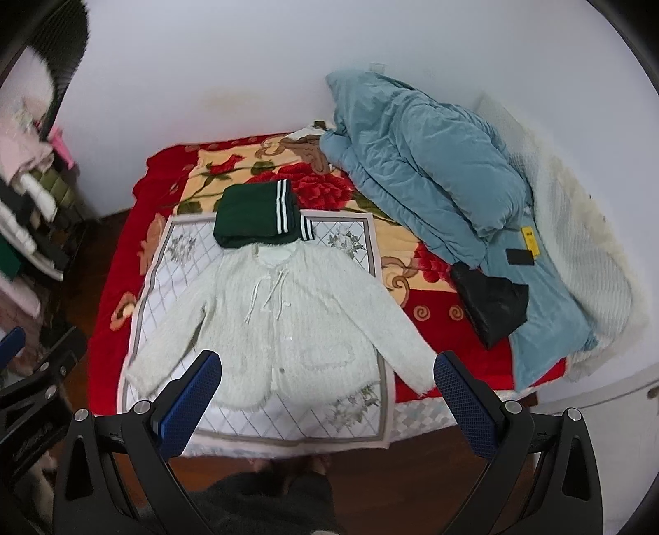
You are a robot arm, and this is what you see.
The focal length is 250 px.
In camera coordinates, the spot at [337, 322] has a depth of 71.8 cm.
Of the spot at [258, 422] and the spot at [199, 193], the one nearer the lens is the spot at [258, 422].
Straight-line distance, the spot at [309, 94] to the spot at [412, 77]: 55.7 cm.
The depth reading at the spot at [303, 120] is 116.0 cm.
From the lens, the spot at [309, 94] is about 102.9 cm away.
